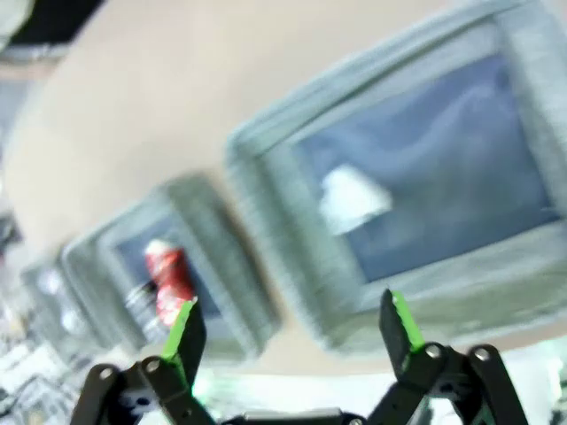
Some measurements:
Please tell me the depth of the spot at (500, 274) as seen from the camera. 24.6 cm
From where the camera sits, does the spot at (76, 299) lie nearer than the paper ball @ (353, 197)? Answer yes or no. No
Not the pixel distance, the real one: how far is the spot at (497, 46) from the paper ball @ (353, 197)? 18.6 cm
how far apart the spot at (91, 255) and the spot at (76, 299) 10.2 cm
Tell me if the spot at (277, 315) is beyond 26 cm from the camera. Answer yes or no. Yes
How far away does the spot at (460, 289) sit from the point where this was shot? 26.7 cm
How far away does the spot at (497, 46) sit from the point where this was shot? 19.0 cm
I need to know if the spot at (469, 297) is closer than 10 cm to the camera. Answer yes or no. No
